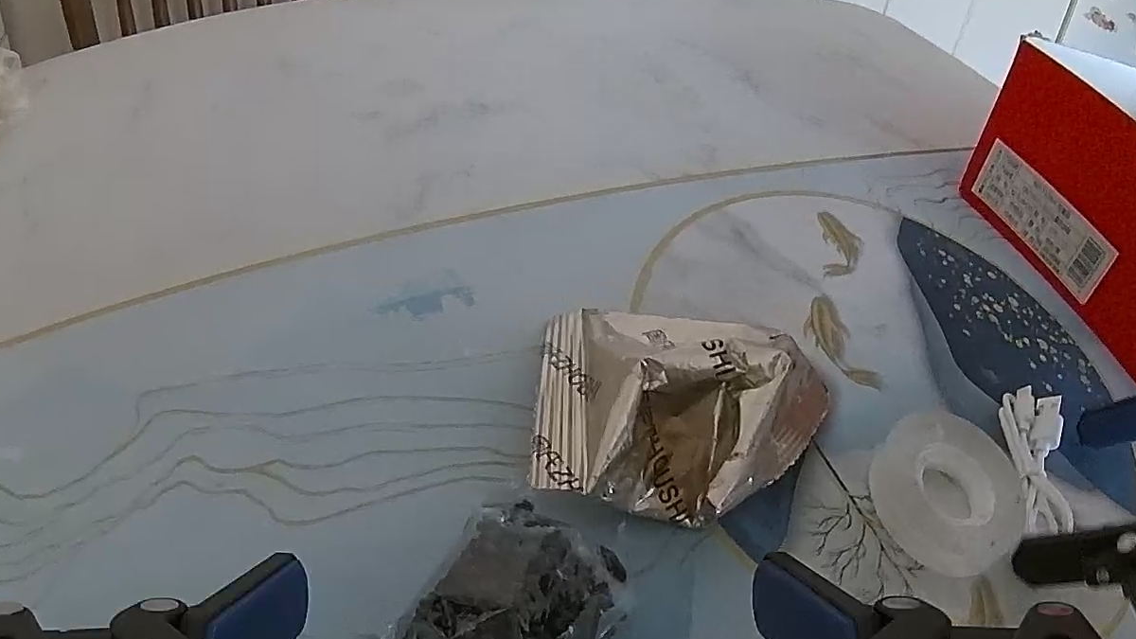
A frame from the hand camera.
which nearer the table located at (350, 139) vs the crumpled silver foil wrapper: crumpled silver foil wrapper
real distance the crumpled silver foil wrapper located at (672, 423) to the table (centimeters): 22.5
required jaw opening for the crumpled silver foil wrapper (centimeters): 6.0
